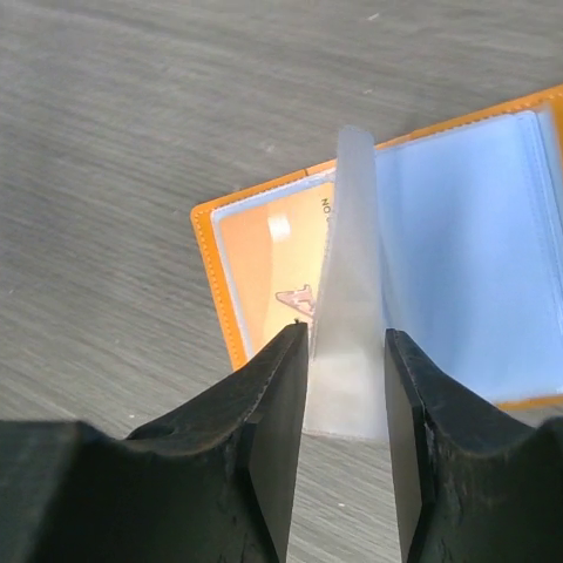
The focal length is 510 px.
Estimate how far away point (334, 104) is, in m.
0.193
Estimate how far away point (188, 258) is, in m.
0.227
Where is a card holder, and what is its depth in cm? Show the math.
Position in the image: (511, 251)
Edges: (509, 102), (548, 403)
Span in pixels = √((548 - 509)² + (403 - 102)²) = 304 px
Actual span ≈ 10.3 cm
Depth = focal length × actual span / span in pixels = 510 × 10.3 / 304 = 17.3 cm
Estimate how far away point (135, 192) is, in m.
0.231
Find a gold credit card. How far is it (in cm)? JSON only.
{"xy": [273, 231], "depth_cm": 20.2}
